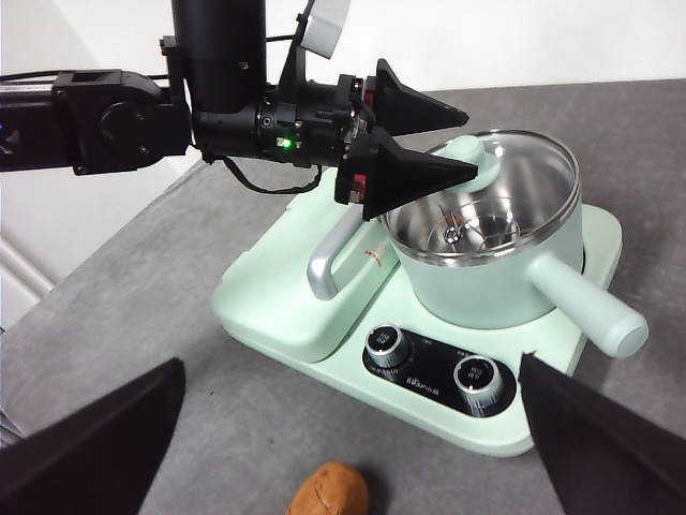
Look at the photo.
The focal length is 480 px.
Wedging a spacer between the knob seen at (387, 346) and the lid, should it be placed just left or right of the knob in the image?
right
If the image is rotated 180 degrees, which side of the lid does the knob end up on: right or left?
right
